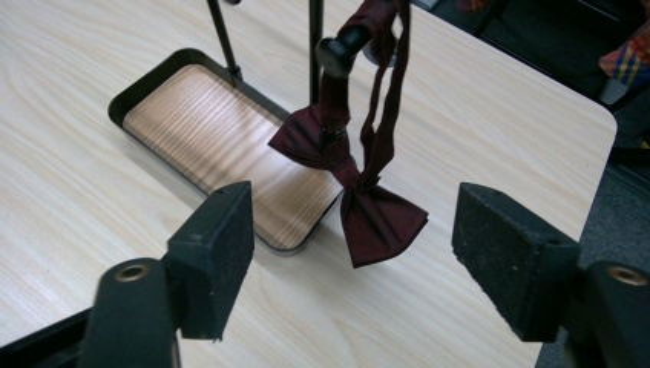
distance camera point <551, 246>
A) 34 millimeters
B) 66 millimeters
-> B) 66 millimeters
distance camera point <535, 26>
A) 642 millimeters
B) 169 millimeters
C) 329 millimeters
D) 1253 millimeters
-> D) 1253 millimeters
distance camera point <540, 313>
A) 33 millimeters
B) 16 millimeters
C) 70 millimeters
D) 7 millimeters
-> C) 70 millimeters
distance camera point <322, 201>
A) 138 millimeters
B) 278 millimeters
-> B) 278 millimeters
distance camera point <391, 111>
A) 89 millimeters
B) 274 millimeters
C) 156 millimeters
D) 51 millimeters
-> C) 156 millimeters
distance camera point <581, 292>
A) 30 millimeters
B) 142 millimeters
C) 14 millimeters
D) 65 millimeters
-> D) 65 millimeters
